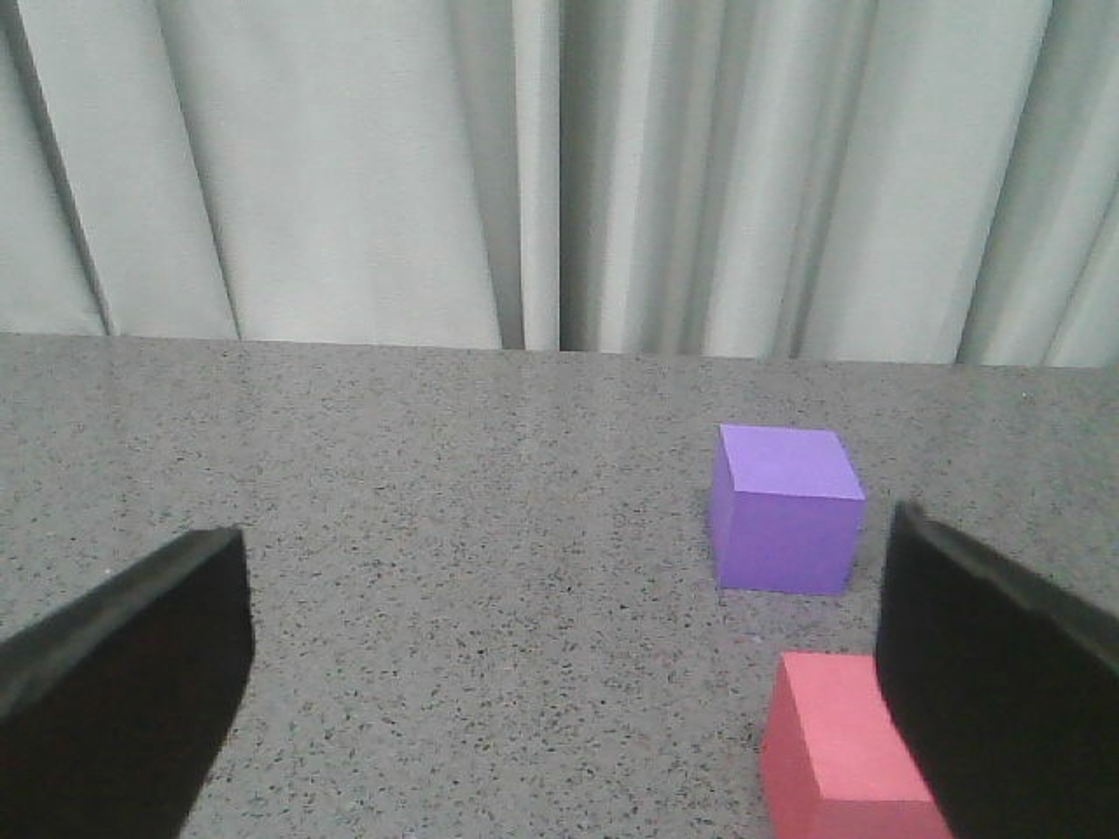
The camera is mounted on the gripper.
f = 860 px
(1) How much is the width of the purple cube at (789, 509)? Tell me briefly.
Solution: The purple cube at (789, 509): about 7.6 cm.
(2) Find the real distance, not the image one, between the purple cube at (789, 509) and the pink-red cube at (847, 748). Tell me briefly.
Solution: About 13.7 cm apart.
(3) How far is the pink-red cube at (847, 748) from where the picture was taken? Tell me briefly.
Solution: Approximately 27.7 cm.
